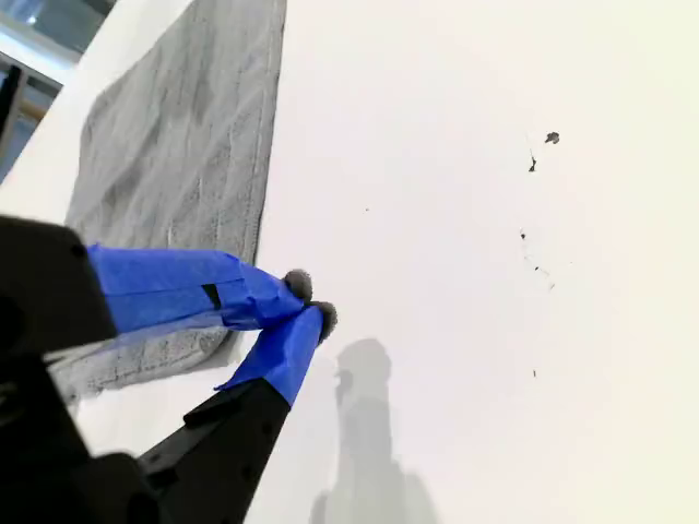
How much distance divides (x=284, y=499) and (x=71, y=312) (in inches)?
4.43

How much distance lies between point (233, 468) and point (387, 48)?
159mm

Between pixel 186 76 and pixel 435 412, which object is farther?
pixel 186 76

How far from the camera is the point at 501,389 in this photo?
118mm

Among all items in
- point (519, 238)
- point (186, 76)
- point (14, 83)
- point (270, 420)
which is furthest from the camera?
point (14, 83)

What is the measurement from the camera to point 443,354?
0.131 metres

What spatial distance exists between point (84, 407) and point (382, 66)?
0.761 feet

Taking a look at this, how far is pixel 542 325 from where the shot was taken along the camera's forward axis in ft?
0.380

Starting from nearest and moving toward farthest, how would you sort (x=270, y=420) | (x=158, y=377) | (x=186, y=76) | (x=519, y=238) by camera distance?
(x=270, y=420) < (x=519, y=238) < (x=158, y=377) < (x=186, y=76)

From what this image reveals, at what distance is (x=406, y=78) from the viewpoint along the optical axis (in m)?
0.173

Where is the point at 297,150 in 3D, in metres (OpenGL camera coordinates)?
(-0.023, 0.047, -0.207)

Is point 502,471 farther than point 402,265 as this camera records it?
No

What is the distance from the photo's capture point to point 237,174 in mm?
234

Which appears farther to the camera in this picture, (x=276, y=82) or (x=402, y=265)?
(x=276, y=82)

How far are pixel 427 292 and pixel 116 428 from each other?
0.182 metres

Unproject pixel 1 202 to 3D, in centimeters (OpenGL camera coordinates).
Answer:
(-44.3, 7.4, -62.3)

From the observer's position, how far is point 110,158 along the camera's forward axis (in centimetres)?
37.2

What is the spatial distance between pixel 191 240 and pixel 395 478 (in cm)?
16.0

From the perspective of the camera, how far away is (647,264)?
105 mm

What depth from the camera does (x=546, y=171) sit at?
126 millimetres

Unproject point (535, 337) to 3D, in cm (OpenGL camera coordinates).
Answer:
(4.3, -1.8, -11.6)

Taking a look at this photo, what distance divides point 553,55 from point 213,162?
17.4cm

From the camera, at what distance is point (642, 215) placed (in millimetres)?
108
